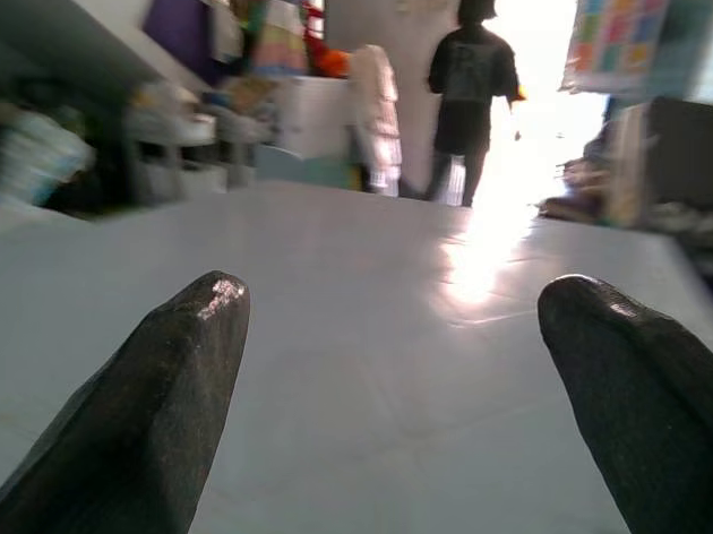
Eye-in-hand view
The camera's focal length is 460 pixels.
Query: Can you tell how far point [443, 381] is from the camera?
Result: 33.0 cm.
Query: Can you tell how far point [311, 358] is from the camera?
Result: 35.1 cm.
Query: Can you tell how far point [439, 313] is from the camera?
Result: 43.6 cm.
Query: Can you tell how far point [368, 377] is from the camera?
Result: 33.1 cm.
Query: Can you tell how far point [413, 489] is from the camera?
Result: 23.9 cm.
Query: Can you tell how far point [432, 352] is from the camera?
Result: 36.8 cm.
